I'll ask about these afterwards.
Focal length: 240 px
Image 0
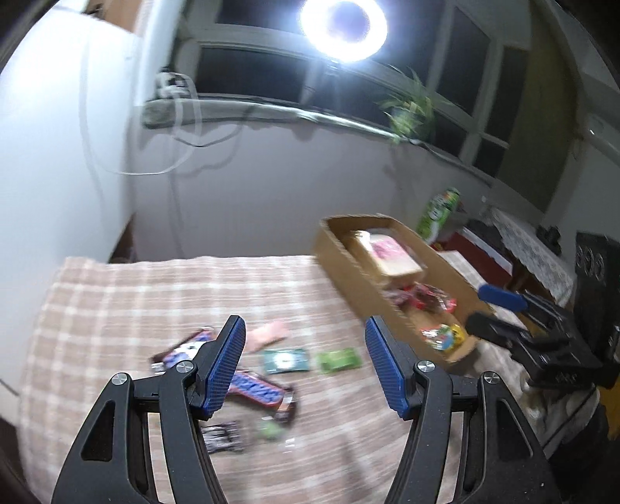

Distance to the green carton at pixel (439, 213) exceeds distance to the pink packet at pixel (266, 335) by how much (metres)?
0.624 m.
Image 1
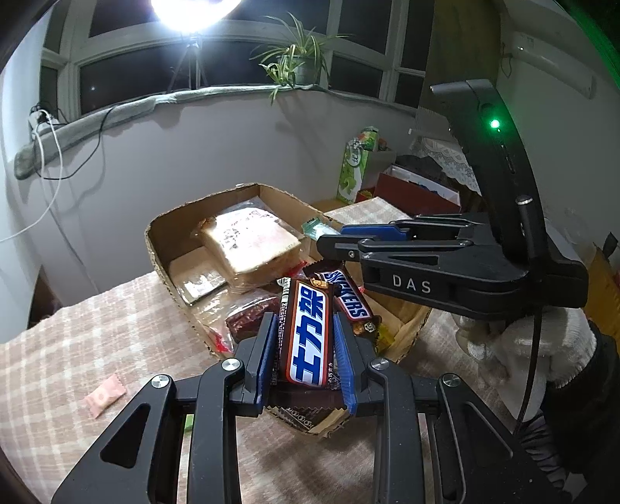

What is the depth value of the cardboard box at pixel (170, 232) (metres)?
0.238 m.
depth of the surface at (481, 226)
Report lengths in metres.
0.111 m.
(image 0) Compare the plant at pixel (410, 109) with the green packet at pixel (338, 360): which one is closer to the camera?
The green packet.
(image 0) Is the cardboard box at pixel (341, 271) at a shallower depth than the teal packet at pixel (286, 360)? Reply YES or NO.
NO.
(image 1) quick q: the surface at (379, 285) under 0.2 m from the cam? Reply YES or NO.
YES.
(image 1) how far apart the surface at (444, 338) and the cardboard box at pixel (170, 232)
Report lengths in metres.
0.320 m.
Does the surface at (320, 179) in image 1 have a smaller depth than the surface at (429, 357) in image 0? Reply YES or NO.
NO.
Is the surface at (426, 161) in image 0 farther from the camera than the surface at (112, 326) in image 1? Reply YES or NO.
YES.
